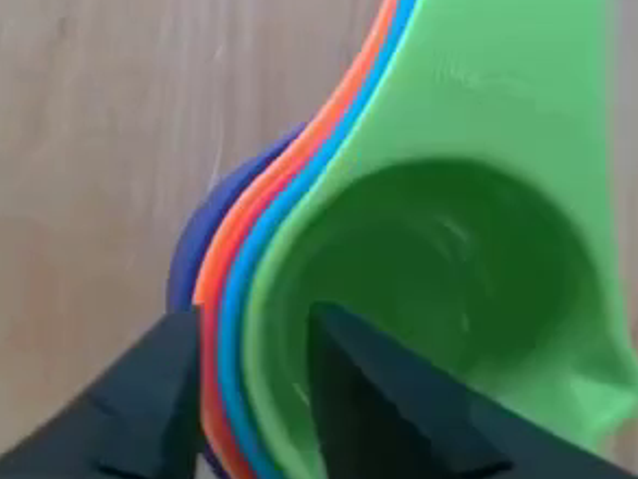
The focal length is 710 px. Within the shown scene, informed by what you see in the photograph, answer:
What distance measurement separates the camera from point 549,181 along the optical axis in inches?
5.05

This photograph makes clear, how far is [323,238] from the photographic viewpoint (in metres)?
0.127

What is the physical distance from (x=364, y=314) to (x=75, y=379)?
73 mm

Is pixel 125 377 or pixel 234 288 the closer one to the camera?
pixel 125 377

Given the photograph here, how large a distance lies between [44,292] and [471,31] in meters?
0.108

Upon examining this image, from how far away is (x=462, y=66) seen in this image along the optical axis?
122 mm

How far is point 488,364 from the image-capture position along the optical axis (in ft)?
0.475

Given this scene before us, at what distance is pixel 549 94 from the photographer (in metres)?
0.128

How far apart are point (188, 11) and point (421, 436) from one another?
131 millimetres

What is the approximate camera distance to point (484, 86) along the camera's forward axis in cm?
12.3

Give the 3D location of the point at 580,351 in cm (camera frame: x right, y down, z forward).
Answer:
(4.7, 2.0, 13.9)

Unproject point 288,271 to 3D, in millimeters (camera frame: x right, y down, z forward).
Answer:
(-6, 5, 119)

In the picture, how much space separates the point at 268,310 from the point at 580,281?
2.32 inches

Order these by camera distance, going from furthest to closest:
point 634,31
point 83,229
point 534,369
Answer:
point 634,31 → point 83,229 → point 534,369

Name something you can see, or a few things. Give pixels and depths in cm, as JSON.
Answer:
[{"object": "nested measuring cups", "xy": [427, 264], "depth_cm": 14.4}]

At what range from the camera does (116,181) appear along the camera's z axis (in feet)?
0.539

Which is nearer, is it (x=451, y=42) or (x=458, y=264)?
(x=451, y=42)

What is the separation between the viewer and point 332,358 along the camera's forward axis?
9.3 centimetres
